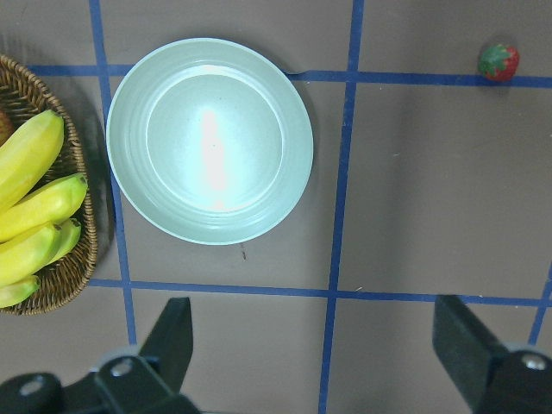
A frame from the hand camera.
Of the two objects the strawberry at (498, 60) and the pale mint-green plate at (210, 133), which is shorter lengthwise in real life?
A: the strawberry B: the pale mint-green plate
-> A
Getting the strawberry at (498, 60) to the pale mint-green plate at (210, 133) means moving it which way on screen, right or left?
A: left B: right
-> A
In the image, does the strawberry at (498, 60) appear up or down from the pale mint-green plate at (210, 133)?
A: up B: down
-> A
